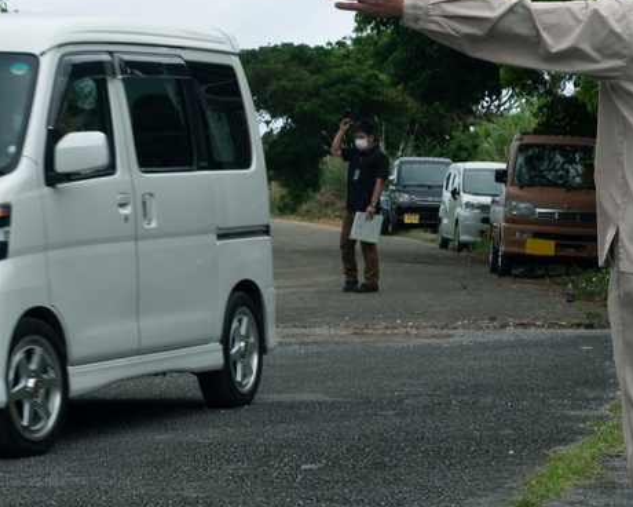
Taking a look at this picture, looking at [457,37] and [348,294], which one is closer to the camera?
[457,37]

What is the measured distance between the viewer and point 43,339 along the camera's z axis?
29.3 ft

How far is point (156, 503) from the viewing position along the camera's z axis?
728 centimetres

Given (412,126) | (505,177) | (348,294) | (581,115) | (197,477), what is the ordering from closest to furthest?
(197,477)
(348,294)
(505,177)
(581,115)
(412,126)

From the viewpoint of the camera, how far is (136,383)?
12748 mm

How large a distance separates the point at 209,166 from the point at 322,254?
22.5m

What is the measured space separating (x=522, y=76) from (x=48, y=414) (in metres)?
22.1

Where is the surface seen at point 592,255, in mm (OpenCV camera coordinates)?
(3641, 25, 26178)

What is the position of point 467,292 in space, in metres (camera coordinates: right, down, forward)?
(1.70, 0.44, 22.33)

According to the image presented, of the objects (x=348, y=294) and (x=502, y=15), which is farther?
(x=348, y=294)

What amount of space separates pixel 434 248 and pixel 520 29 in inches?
1269

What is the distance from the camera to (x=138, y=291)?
32.5 feet

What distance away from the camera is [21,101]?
912 cm

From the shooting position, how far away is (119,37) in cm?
1008

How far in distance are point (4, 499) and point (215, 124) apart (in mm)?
3930

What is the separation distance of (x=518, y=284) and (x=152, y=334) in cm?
1478

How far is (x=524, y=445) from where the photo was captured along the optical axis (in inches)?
349

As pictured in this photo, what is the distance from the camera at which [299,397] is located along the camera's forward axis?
37.6 feet

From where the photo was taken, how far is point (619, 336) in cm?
517

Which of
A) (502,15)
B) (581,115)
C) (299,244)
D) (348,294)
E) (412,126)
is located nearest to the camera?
(502,15)

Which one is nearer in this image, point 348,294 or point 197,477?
point 197,477

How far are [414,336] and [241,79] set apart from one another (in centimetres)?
545

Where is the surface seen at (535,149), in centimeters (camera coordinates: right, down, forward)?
(299, -142, 2692)
